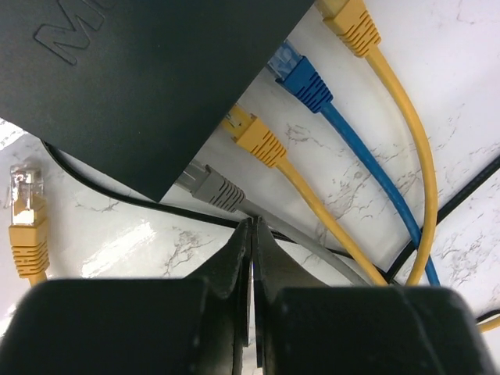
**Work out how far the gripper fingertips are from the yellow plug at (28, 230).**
About 93 millimetres

